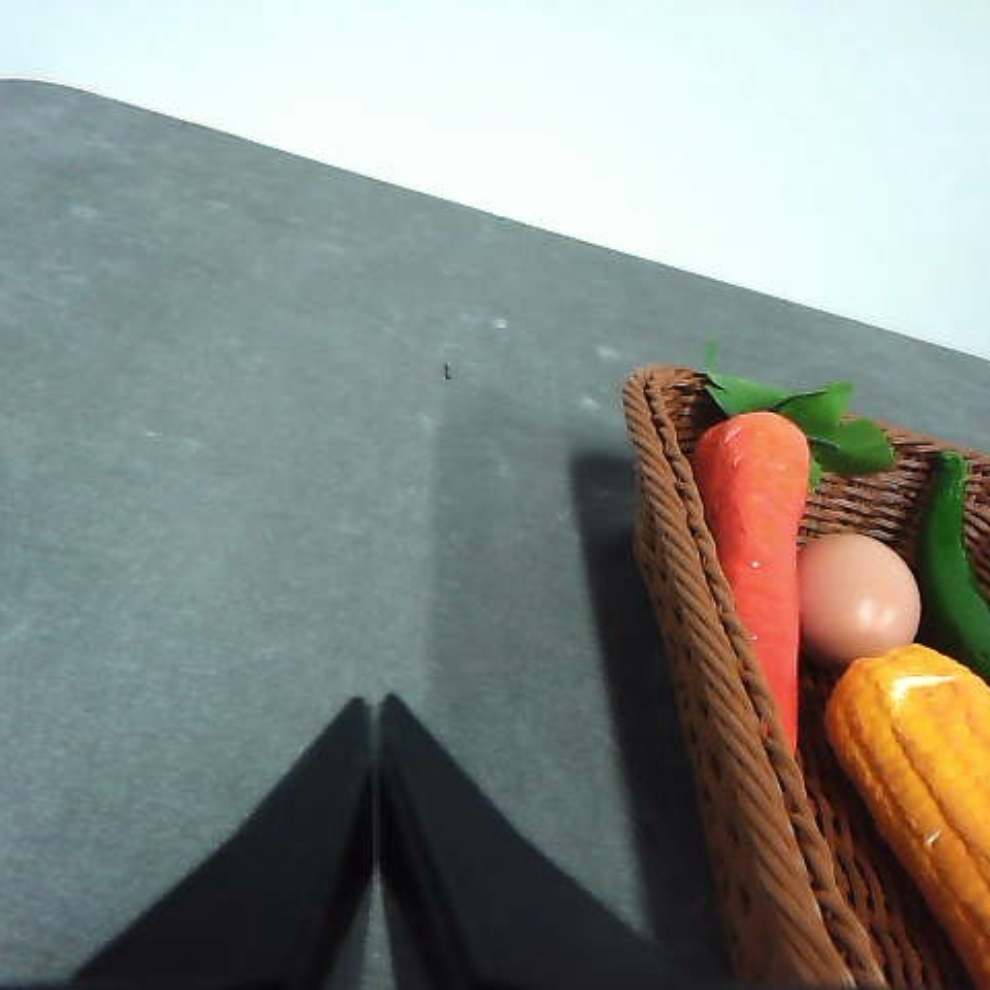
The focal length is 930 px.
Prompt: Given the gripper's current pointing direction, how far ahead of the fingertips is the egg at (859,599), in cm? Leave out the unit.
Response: 17.9

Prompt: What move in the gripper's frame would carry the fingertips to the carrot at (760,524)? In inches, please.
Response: 5.2 right, then 2.0 down, then 7.7 forward

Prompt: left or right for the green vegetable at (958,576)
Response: right

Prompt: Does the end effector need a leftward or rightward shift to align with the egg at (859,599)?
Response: right

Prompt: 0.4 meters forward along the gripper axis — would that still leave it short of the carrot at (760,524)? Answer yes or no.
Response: No.

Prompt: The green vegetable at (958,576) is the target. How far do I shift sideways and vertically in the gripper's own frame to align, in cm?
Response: 22.3 right, then 8.5 down

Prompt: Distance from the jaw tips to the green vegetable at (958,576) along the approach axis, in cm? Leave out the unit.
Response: 22.5

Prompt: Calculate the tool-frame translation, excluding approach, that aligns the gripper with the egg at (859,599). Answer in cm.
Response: 16.1 right, then 7.2 down

